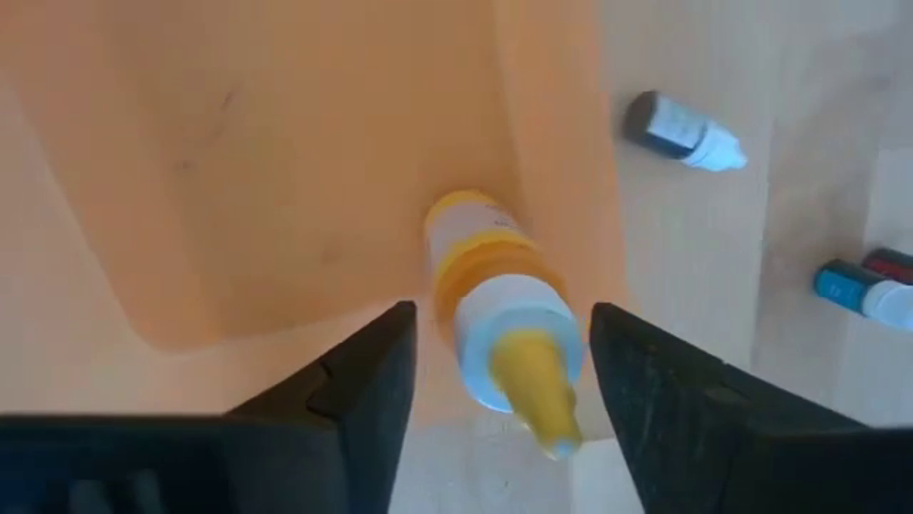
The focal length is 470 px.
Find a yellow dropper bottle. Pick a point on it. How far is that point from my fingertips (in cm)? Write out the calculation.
Where the fingertips would meet: pixel (502, 335), depth ≈ 10.9 cm
Yellow dropper bottle: pixel (498, 309), depth ≈ 9.4 cm
Forward = object depth - fingertip depth = 9.4 - 10.9 = -1.5 cm
Right of the fingertips ≈ -0.2 cm
Down from the fingertips ≈ -0.8 cm
Straight-line distance = √(forward² + right² + down²) = √((-1.5)² + (-0.2)² + (-0.8)²) = 1.7 cm
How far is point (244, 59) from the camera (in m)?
0.16
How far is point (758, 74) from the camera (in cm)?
17.7
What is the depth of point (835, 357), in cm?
22.7
